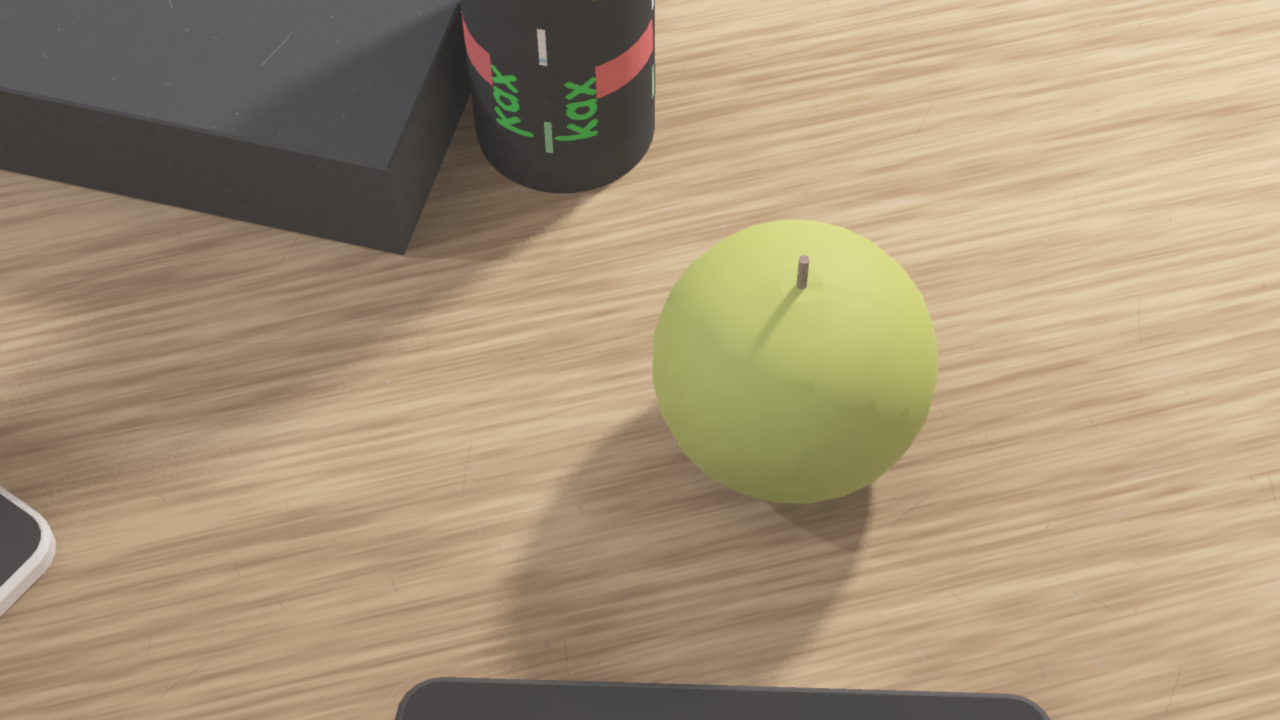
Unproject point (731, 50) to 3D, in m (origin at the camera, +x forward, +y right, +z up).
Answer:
(0.610, 0.027, 0.092)

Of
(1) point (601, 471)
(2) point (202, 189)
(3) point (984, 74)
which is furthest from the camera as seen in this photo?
(3) point (984, 74)

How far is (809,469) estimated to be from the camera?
0.485 meters

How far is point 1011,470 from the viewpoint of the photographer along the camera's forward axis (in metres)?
0.529

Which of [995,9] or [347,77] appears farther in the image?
[995,9]

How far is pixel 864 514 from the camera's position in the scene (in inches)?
20.57

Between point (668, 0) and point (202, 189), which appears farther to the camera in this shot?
point (668, 0)

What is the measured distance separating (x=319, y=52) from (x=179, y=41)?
39 millimetres

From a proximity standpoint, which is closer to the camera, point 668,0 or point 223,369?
point 223,369

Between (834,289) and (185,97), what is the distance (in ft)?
0.618

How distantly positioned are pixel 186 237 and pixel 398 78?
0.251 ft

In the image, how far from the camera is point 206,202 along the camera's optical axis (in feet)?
1.878

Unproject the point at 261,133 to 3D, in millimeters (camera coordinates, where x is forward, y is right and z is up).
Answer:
(544, -100, 60)

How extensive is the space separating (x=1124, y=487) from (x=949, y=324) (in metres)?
0.065

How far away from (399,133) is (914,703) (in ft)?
0.652

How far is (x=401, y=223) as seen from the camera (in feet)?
1.834

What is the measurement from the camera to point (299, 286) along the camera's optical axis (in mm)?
564

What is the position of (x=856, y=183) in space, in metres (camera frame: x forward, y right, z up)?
(0.582, 0.061, 0.050)

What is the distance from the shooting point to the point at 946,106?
1.960 ft

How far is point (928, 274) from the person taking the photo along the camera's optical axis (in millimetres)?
564

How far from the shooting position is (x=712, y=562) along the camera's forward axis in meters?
0.515

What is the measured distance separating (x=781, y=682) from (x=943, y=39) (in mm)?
215

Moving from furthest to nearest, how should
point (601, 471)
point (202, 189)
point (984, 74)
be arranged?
point (984, 74) > point (202, 189) > point (601, 471)
